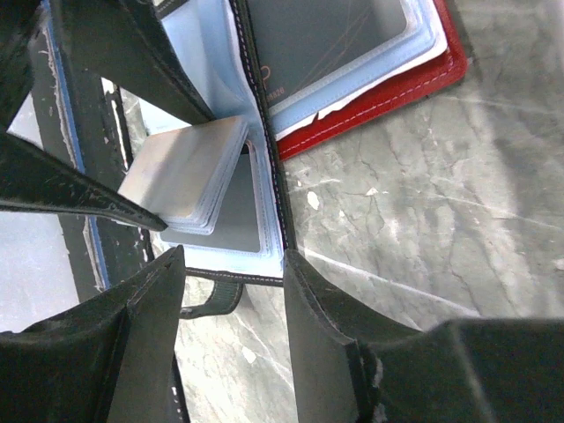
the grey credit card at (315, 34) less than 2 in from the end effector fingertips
no

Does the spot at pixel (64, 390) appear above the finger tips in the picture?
no

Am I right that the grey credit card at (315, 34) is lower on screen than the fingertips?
no

